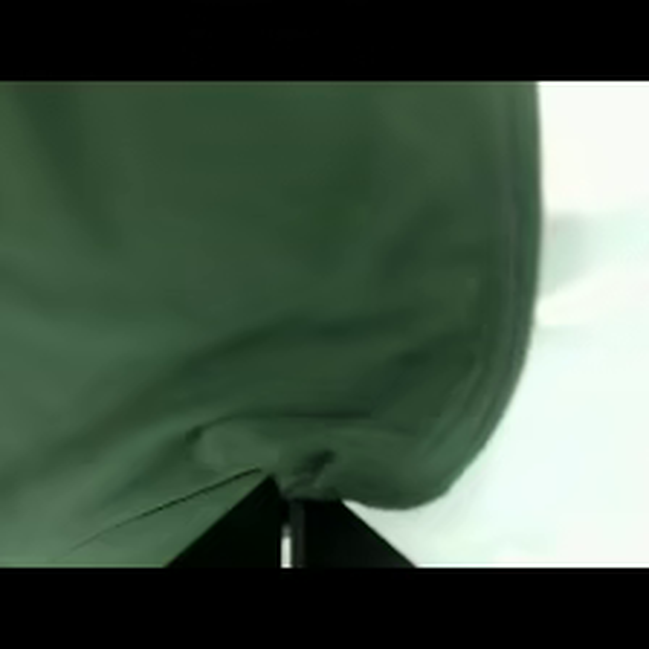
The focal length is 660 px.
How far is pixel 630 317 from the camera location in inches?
6.12

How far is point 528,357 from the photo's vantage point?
17.4 centimetres

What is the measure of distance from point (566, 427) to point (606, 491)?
0.071 ft

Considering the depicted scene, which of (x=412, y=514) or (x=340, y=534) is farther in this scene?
(x=412, y=514)

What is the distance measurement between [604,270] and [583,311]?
11 mm

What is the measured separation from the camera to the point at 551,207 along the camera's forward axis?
0.515ft

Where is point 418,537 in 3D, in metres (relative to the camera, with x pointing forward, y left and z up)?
(0.214, -0.044, -0.057)

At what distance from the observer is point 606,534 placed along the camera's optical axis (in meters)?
0.18

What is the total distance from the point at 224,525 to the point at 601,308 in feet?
0.34

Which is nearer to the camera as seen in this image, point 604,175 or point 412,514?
point 604,175

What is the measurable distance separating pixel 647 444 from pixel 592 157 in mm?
74

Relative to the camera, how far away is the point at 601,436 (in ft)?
0.56

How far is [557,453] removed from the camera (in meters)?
0.18

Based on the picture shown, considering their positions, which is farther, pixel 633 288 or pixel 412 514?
pixel 412 514

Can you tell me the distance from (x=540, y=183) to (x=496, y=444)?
0.07 m

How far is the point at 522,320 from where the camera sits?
17.2 cm

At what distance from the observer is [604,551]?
188mm

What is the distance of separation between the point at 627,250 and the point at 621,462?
5.7 cm

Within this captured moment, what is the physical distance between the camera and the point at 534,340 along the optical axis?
172 mm

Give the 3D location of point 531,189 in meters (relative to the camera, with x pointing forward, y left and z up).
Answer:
(0.159, -0.060, 0.041)

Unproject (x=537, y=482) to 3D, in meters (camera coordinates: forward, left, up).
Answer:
(0.187, -0.072, -0.034)
